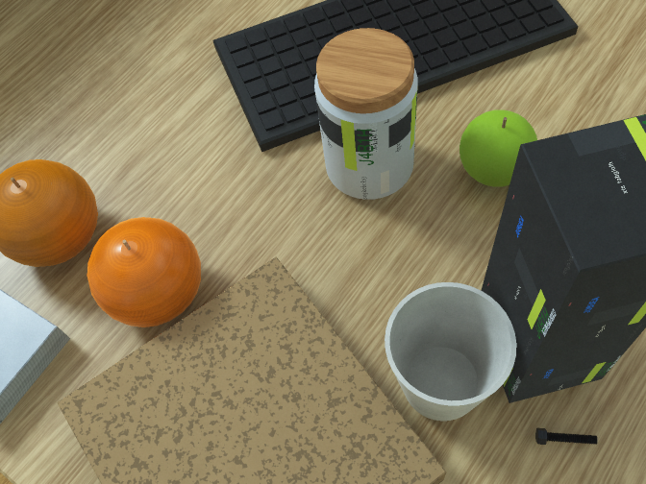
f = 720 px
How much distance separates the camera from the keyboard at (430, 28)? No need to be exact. 25 in, roughly.
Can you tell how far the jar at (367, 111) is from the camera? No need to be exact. I'd estimate 19 in.
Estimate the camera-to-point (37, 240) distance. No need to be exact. Maybe 20 in.
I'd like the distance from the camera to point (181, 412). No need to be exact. I'd say 19 in.
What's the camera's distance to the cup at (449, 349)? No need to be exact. Close to 20 in.
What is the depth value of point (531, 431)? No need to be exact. Approximately 19 in.
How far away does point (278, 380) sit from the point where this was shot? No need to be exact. Point (278, 380) sits about 19 in away.
